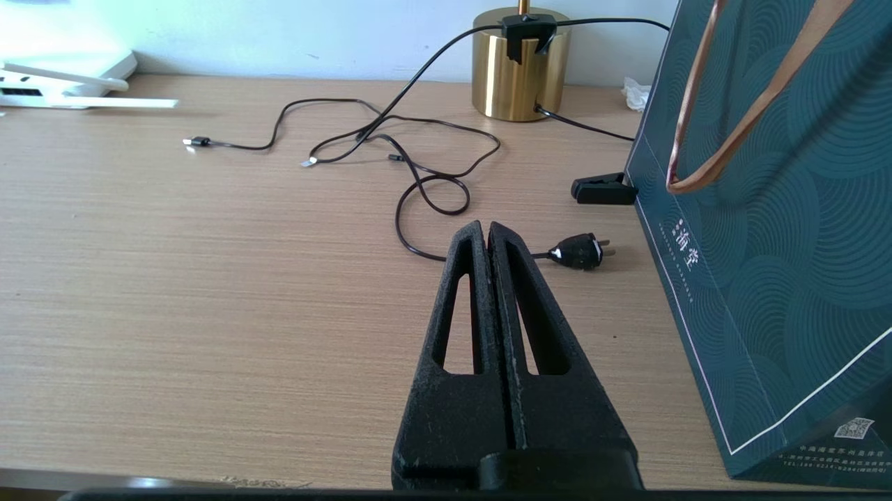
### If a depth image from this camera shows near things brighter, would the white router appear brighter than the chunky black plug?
no

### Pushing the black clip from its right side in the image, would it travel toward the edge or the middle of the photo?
the middle

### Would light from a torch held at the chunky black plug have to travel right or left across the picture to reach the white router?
left

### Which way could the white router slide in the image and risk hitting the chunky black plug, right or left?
right

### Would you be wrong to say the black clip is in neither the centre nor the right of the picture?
yes

